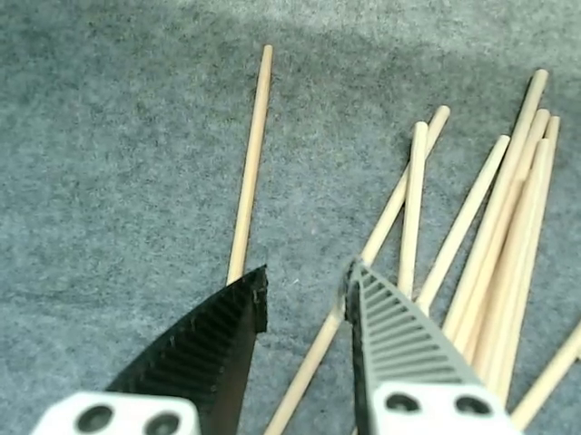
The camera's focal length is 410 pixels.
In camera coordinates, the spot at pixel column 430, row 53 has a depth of 17.8 cm.
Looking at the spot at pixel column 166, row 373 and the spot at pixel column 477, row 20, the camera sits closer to the spot at pixel column 166, row 373.
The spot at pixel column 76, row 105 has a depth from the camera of 17.6 cm.
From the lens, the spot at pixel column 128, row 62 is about 17.9 cm away.
